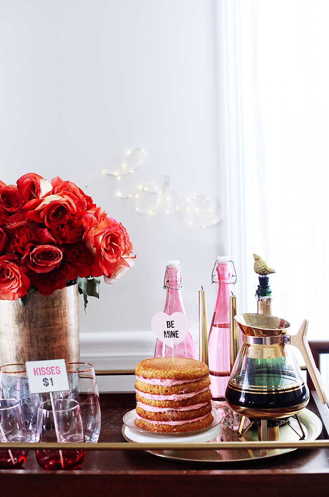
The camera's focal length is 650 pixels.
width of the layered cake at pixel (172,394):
0.16 metres
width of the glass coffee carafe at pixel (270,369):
0.16 metres
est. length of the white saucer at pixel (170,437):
0.19 metres
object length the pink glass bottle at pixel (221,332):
0.33 metres
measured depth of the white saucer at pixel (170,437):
1.26 metres
